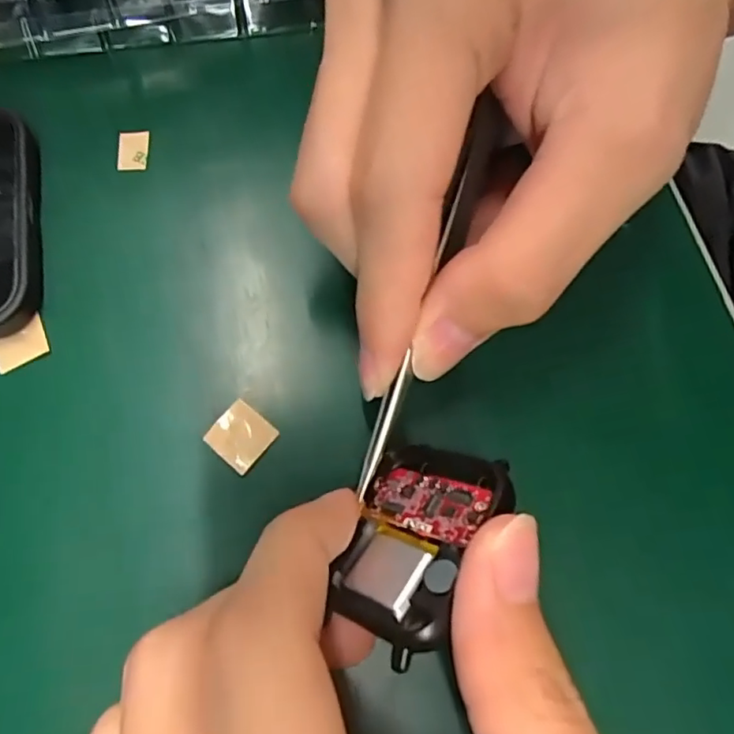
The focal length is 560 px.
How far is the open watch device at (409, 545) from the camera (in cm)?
12.5
